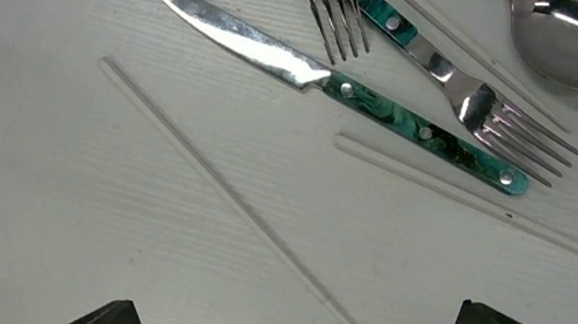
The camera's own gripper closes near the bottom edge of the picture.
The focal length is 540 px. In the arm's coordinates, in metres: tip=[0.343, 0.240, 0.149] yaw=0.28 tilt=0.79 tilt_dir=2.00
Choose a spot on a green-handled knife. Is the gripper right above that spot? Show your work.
Green-handled knife: at (232, 33)
Spot straight below the gripper: (337, 256)
Gap right in the picture ≈ -0.056 m
Gap up in the picture ≈ 0.120 m
Picture right, in the arm's axes = (cos(yaw), sin(yaw)) = (cos(0.28), sin(0.28)) = (0.961, 0.276)
Picture up, in the arm's axes = (-sin(yaw), cos(yaw)) = (-0.276, 0.961)
Move = gap right · picture right + gap up · picture up = -0.056 · (0.961, 0.276) + 0.120 · (-0.276, 0.961) = (-0.087, 0.100) m
New position = tip + move = (0.343, 0.240) + (-0.087, 0.100) = (0.256, 0.340) m
Distance to move = √((-0.087)² + 0.100²) = 0.133 m
Lined up (within 0.02 m)? 0.133 ≥ 0.02, so no
